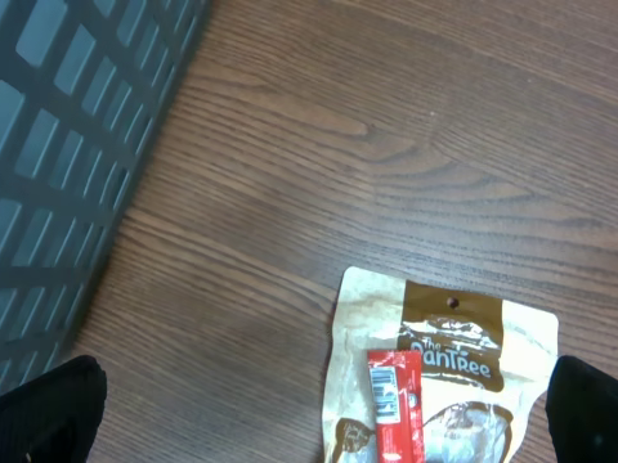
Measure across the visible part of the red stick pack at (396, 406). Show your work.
Actual size ≈ 2.8 cm
Edge pixels: (375, 407), (420, 406)
Apparent size = √((420 - 375)² + (407 - 406)²) = 45 px
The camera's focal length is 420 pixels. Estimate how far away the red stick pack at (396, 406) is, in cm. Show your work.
Depth = focal length × actual size / apparent size = 420 × 2.8 / 45 = 26.1 cm
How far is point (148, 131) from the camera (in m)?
0.274
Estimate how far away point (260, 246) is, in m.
0.297
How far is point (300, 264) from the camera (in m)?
0.297
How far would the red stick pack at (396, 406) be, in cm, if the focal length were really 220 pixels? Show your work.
Depth = focal length × actual size / apparent size = 220 × 2.8 / 45 = 13.7 cm
